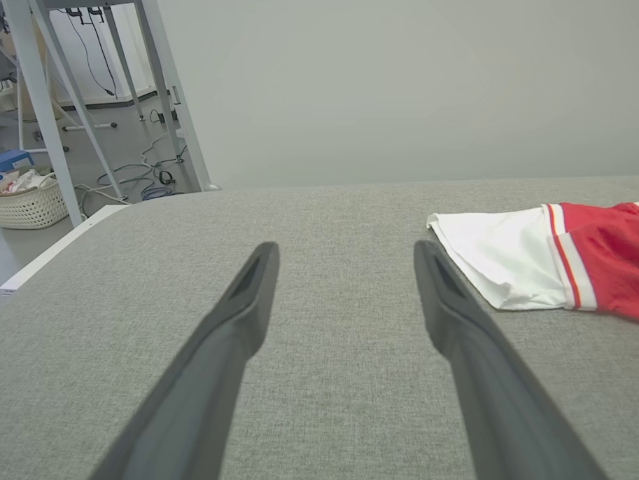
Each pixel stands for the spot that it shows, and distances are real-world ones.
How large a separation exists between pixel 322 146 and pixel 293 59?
0.531ft

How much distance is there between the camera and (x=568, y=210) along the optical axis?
316 mm

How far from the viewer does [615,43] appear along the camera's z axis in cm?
47.7

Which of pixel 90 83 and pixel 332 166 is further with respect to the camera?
pixel 90 83

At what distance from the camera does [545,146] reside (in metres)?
0.589

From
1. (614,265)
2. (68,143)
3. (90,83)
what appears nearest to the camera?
(614,265)

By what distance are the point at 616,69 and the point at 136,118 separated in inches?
101.30

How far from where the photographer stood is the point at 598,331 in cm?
21.6

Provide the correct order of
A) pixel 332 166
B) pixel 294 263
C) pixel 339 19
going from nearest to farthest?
pixel 294 263 < pixel 339 19 < pixel 332 166

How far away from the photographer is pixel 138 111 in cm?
230.3

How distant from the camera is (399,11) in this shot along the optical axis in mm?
512

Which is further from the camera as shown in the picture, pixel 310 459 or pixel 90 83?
pixel 90 83

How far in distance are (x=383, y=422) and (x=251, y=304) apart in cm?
15.1

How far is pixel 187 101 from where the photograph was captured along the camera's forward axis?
665 millimetres

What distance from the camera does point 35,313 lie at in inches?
12.05

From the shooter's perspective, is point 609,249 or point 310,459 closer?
point 310,459

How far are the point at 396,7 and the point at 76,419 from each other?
0.621m

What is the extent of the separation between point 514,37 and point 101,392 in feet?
2.199

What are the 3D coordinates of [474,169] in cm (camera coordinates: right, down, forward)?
(29.7, -13.5, 64.0)

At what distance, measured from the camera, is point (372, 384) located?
209 mm

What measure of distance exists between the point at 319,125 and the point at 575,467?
650 mm

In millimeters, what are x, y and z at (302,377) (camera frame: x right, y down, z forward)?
(-11, 87, 219)

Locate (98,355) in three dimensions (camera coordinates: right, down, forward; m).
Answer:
(-0.162, 0.085, 0.253)
